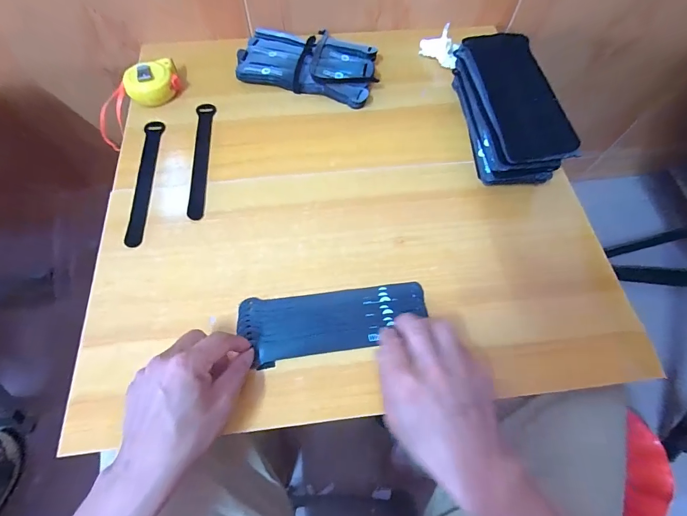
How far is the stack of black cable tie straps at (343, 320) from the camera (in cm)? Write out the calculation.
Edge pixels: (236, 333), (423, 294)
Real span ~ 20.7 cm
Span in pixels = sqrt((423 - 236)**2 + (333 - 294)**2) = 191 px
Focal length ~ 350 px
Distance from the camera = focal length * real span / span in pixels = 350 * 20.7 / 191 = 37.9 cm
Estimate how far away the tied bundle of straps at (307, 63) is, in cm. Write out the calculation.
Edge pixels: (241, 48), (378, 81)
Real span ~ 21.7 cm
Span in pixels = sqrt((378 - 241)**2 + (81 - 48)**2) = 141 px
Distance from the camera = focal length * real span / span in pixels = 350 * 21.7 / 141 = 53.9 cm
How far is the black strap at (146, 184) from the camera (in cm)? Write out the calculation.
Edge pixels: (156, 121), (129, 247)
Real span ~ 16.8 cm
Span in pixels = sqrt((156 - 129)**2 + (247 - 121)**2) = 129 px
Distance from the camera = focal length * real span / span in pixels = 350 * 16.8 / 129 = 45.6 cm
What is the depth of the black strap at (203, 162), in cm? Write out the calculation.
Edge pixels: (206, 104), (196, 221)
Real span ~ 15.9 cm
Span in pixels = sqrt((206 - 196)**2 + (221 - 104)**2) = 117 px
Distance from the camera = focal length * real span / span in pixels = 350 * 15.9 / 117 = 47.6 cm
